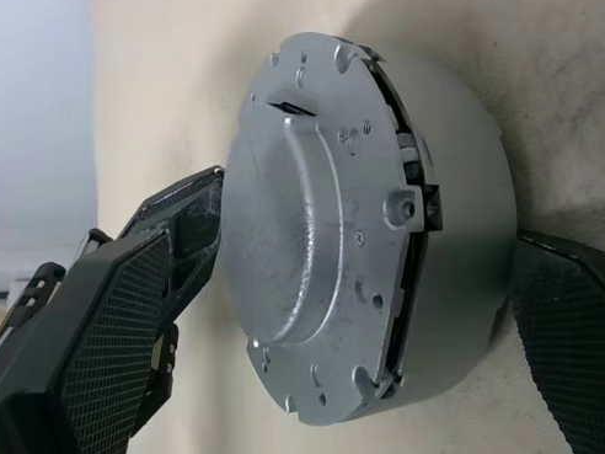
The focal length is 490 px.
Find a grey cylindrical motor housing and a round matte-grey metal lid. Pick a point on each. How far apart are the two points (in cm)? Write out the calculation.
Grey cylindrical motor housing: pixel (446, 203), depth ≈ 7.8 cm
Round matte-grey metal lid: pixel (311, 219), depth ≈ 9.1 cm
Offset across the image ≈ 2.1 cm
Depth offset = 9.1 - 7.8 = 1.3 cm
Distance = √(offset across the image² + depth offset²) = √(2.1² + 1.3²) = 2.5 cm
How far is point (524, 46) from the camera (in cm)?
10.1
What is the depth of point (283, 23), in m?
0.196
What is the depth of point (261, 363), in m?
0.125
